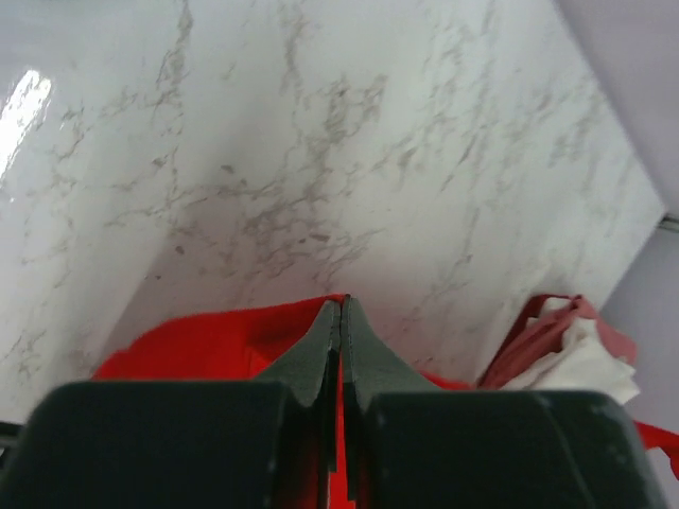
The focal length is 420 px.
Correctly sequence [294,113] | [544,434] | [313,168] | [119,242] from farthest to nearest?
[313,168] → [294,113] → [119,242] → [544,434]

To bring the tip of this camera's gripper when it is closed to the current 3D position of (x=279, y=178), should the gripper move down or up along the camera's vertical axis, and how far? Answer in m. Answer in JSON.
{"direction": "up", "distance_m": 0.098}

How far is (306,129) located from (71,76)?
20.1 centimetres

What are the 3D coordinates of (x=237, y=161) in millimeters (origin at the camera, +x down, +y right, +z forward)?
(-91, -104, 399)

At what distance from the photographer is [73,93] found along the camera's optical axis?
12.72 inches

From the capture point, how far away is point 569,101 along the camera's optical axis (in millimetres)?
583

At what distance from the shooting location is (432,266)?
1.854 feet

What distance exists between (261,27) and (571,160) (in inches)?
19.50

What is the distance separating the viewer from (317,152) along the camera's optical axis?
434mm

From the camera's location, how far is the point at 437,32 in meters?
0.452

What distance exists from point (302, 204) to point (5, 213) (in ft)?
0.839

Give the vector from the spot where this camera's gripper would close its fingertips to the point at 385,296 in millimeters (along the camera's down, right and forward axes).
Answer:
(34, 54, 394)

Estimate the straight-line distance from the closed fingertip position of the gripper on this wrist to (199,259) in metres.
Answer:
0.301

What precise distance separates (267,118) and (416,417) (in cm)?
40.3

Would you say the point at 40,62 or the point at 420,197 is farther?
the point at 420,197

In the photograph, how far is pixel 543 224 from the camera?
2.116 ft

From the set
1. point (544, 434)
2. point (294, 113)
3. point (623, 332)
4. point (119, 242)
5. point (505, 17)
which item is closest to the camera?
point (544, 434)

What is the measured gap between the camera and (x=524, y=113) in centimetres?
55.1

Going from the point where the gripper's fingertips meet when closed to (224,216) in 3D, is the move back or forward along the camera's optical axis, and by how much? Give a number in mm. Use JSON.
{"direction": "forward", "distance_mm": 262}

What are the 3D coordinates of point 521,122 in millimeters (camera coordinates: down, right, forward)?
(-180, 236, 554)

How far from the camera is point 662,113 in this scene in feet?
1.941

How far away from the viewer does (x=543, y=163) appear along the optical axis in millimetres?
602

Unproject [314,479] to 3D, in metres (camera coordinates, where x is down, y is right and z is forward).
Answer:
(0.034, -0.005, 0.063)

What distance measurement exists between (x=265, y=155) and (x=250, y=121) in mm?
35

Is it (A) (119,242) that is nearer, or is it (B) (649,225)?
(A) (119,242)

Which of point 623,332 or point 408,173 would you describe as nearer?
point 408,173

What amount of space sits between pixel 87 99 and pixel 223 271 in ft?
0.629
